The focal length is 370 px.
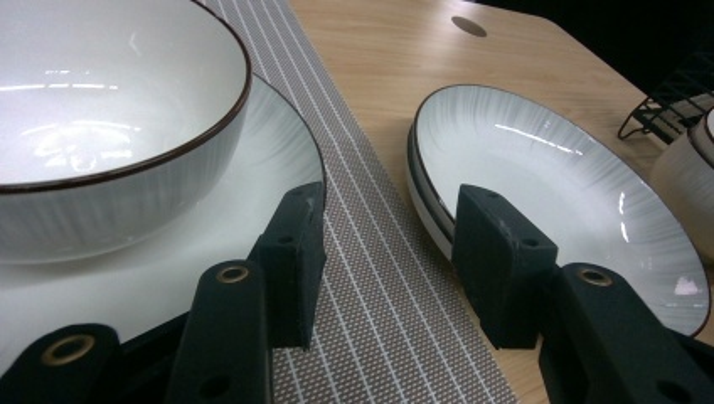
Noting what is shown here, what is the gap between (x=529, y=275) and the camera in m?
0.062

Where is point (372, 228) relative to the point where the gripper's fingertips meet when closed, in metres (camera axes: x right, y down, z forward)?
(-0.001, 0.006, 0.082)

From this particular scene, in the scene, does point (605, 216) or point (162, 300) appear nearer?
point (162, 300)

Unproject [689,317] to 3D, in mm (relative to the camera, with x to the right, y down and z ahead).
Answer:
(158, 54, 172)

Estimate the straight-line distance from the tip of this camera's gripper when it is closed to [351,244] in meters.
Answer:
0.073

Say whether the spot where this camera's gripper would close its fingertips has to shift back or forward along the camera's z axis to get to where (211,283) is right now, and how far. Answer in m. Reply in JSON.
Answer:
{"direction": "back", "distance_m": 0.045}

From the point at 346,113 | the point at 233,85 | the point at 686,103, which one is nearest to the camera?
the point at 233,85

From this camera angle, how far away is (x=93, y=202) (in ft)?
0.276

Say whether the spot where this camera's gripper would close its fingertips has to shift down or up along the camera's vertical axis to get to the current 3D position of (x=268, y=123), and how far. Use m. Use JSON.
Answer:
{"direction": "up", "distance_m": 0.049}

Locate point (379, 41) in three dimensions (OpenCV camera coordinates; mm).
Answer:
(22, -155, 350)

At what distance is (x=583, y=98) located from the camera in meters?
0.425

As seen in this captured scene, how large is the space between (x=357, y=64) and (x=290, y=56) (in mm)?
58

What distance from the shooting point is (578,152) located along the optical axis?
263 mm

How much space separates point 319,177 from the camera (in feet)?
0.536

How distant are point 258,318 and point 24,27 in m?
0.151

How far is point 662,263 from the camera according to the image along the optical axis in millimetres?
212

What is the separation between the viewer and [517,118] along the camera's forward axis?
0.869 ft

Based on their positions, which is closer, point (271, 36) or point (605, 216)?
point (605, 216)

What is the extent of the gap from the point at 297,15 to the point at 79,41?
224 millimetres

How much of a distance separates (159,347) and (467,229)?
0.220 ft

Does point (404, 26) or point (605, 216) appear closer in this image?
point (605, 216)

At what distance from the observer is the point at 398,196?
8.57 inches

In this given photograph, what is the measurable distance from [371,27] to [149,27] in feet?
0.863

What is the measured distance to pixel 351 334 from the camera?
15.4 cm

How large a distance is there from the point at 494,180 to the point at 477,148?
26 millimetres

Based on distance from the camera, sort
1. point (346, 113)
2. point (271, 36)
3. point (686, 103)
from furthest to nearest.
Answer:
point (686, 103) > point (271, 36) > point (346, 113)

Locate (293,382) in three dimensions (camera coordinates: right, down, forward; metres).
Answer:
(-0.023, 0.067, 0.135)
